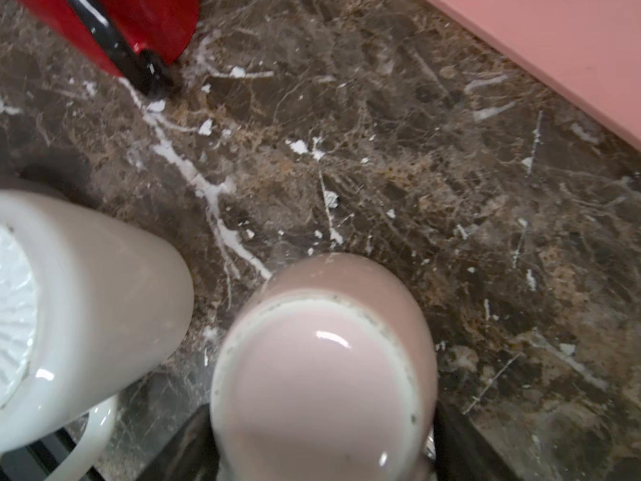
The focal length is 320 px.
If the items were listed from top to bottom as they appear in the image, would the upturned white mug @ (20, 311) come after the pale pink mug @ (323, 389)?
no

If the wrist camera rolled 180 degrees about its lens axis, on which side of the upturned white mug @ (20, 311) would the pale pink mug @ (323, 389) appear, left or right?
left

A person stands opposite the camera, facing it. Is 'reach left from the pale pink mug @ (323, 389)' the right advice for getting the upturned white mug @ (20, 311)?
no

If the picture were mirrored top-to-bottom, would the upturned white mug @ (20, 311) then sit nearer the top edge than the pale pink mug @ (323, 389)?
no

